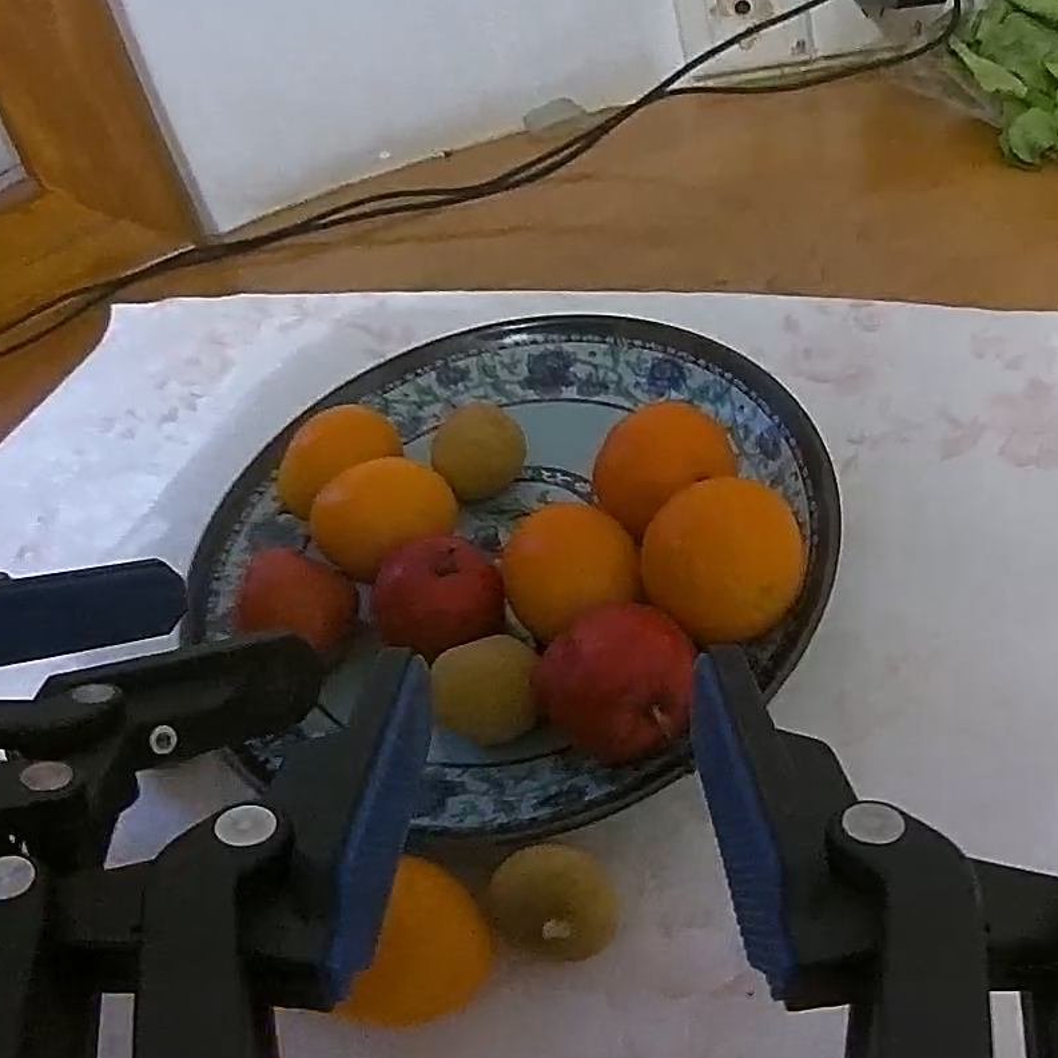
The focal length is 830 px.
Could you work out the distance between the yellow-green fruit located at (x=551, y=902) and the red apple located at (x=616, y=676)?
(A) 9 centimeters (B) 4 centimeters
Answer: B
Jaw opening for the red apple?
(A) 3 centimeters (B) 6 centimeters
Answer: A
